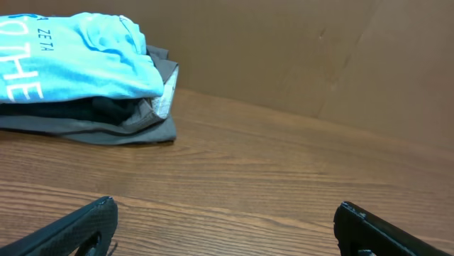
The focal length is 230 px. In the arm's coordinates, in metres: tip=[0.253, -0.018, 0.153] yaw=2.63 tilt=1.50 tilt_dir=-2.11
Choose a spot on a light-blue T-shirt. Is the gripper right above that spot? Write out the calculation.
Light-blue T-shirt: at (73, 57)
Where the gripper would land: below the picture
Offset right in the picture: about -0.202 m
Offset up in the picture: about 0.251 m
Picture right, in the arm's axes = (cos(yaw), sin(yaw)) = (cos(2.63), sin(2.63)) = (-0.872, 0.490)
Picture up, in the arm's axes = (-sin(yaw), cos(yaw)) = (-0.490, -0.872)
Move = offset right * picture right + offset up * picture up = -0.202 * (-0.872, 0.490) + 0.251 * (-0.490, -0.872) = (0.053, -0.318) m
New position = tip + move = (0.253, -0.018) + (0.053, -0.318) = (0.306, -0.336) m
Length of the move = sqrt(0.053^2 + (-0.318)^2) = 0.322 m
Lined up (within 0.02 m)? 0.322 >= 0.02, so no
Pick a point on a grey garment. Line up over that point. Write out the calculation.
Grey garment: at (147, 128)
Where the gripper would land: below the picture
Offset right in the picture: about -0.092 m
Offset up in the picture: about 0.247 m
Picture right, in the arm's axes = (cos(yaw), sin(yaw)) = (cos(2.63), sin(2.63)) = (-0.872, 0.490)
Picture up, in the arm's axes = (-sin(yaw), cos(yaw)) = (-0.490, -0.872)
Move = offset right * picture right + offset up * picture up = -0.092 * (-0.872, 0.490) + 0.247 * (-0.490, -0.872) = (-0.041, -0.260) m
New position = tip + move = (0.253, -0.018) + (-0.041, -0.260) = (0.212, -0.278) m
Length of the move = sqrt((-0.041)^2 + (-0.260)^2) = 0.263 m
Lined up before moving (within 0.02 m)? 0.263 >= 0.02, so no
